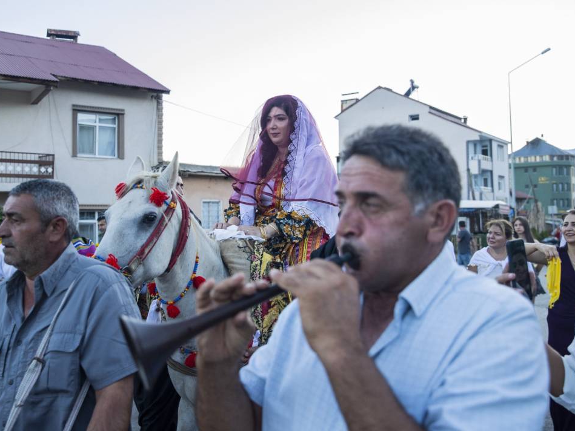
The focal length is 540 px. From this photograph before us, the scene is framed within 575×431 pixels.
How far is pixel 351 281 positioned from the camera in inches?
56.6

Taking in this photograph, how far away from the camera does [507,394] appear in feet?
4.40

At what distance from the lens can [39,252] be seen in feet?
9.38

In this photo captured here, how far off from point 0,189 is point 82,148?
10.8 feet

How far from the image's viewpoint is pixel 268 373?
1.87 meters

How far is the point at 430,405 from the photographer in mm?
1465

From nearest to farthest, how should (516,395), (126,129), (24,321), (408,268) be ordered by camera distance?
1. (516,395)
2. (408,268)
3. (24,321)
4. (126,129)

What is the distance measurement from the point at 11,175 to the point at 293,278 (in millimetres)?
20010

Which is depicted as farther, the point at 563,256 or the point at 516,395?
the point at 563,256

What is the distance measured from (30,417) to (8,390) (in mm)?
192

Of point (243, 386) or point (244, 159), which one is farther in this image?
point (244, 159)

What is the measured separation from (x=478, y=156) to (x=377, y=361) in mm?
50540

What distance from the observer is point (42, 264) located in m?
2.88

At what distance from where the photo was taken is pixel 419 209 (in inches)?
62.7

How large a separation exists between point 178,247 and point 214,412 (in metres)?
2.33

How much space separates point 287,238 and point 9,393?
2240 millimetres

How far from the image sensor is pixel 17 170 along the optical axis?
1905cm

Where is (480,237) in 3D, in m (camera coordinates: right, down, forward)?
(10.34, 1.19, 29.19)

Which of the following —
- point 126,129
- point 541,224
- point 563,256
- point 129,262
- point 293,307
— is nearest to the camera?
point 293,307

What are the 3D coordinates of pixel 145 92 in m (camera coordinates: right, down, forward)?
(-5.70, -4.94, 21.85)

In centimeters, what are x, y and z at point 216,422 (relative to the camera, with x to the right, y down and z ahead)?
(-24, 69, 180)

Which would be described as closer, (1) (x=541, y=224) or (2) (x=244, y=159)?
(2) (x=244, y=159)

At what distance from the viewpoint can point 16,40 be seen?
867 inches
